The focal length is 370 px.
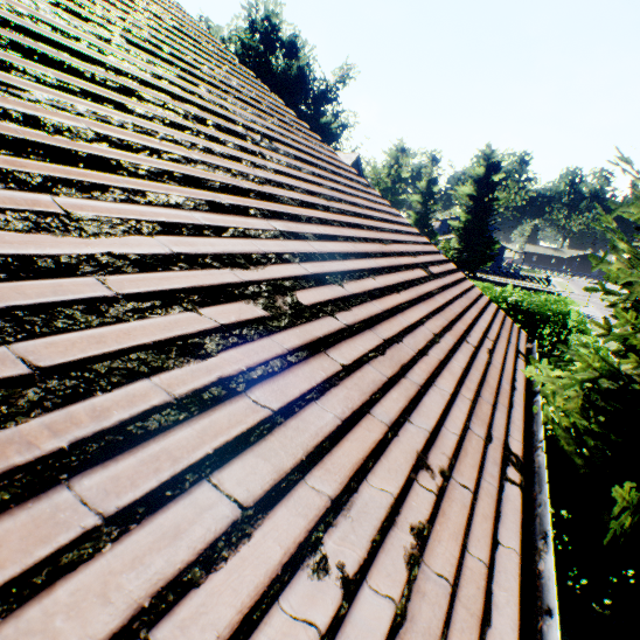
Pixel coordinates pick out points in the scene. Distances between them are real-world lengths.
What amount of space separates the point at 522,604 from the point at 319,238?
2563 mm

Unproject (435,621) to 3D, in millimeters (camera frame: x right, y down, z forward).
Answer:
(413, 1097, 1418)

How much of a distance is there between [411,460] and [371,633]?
853 mm

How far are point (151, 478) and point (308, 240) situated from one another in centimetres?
209

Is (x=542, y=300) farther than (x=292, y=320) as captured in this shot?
Yes

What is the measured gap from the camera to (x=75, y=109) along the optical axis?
1714 mm

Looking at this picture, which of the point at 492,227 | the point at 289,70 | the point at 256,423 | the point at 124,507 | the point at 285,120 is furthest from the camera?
the point at 492,227

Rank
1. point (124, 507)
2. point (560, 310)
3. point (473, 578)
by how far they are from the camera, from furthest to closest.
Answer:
point (560, 310) > point (473, 578) > point (124, 507)

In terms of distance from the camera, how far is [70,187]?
140 cm

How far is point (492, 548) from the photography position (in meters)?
2.00

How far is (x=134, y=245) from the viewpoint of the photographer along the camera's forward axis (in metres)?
1.46

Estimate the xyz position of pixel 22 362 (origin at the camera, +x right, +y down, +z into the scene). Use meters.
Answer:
(-0.77, 0.11, 0.93)

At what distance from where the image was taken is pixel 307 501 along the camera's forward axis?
132cm

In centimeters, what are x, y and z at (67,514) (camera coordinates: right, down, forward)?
(-57, 44, 82)

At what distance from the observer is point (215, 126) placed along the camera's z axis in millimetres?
2839

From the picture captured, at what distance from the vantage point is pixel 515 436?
3353 mm

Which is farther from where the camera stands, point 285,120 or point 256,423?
point 285,120

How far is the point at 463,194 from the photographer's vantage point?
45.4 meters

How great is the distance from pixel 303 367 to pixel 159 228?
3.00ft

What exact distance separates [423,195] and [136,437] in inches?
2718

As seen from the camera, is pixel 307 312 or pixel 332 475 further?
pixel 307 312

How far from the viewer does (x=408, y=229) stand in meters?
5.82

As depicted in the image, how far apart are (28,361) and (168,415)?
40 cm
